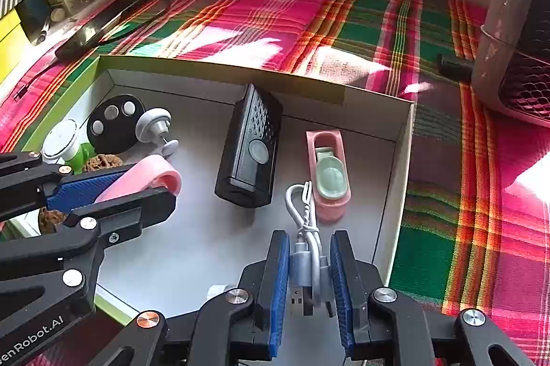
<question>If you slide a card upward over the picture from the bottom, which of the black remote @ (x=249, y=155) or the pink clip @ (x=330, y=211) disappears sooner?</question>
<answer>the pink clip</answer>
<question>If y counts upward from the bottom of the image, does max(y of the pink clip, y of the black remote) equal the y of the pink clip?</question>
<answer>no</answer>
